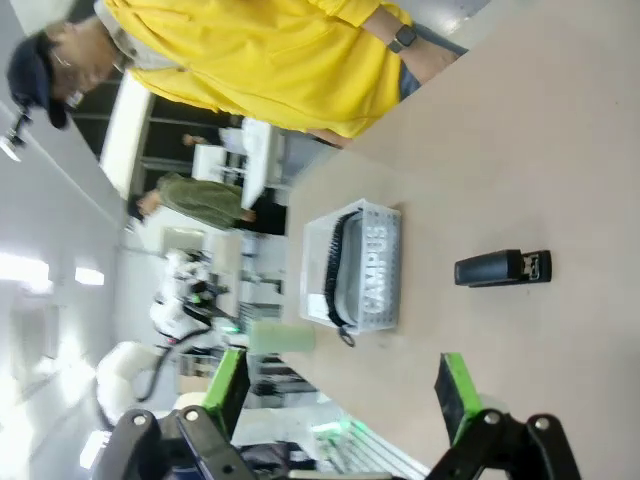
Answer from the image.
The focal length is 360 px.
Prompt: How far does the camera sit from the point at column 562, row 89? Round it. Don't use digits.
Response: Twenty-eight centimetres.

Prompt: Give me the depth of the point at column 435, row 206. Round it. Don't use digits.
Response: Forty-six centimetres.

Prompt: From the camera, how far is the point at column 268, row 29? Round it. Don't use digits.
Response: Forty-nine centimetres.

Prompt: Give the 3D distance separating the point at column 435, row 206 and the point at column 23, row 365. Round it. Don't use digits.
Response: Two hundred eighty-two centimetres.

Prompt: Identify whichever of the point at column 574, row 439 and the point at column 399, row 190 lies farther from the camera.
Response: The point at column 399, row 190.

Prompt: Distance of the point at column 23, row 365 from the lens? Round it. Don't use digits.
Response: One hundred ninety-three centimetres.

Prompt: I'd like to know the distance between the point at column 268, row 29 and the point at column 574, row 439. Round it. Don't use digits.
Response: Sixty-six centimetres.

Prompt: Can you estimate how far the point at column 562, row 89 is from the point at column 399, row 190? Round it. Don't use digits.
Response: Twenty-nine centimetres.

